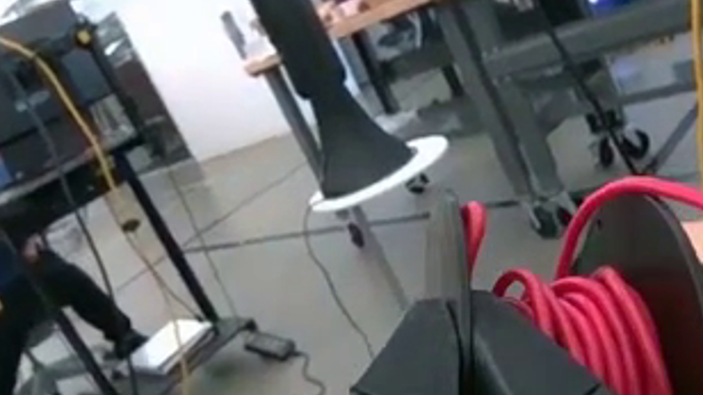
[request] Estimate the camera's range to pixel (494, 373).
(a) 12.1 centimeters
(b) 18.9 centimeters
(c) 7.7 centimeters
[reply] c
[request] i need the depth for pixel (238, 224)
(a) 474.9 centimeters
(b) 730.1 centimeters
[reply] a
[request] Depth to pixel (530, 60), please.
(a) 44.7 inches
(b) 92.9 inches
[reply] b
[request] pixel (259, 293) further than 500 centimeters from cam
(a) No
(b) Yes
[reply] a
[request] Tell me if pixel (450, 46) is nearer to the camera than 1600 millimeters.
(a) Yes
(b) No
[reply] b
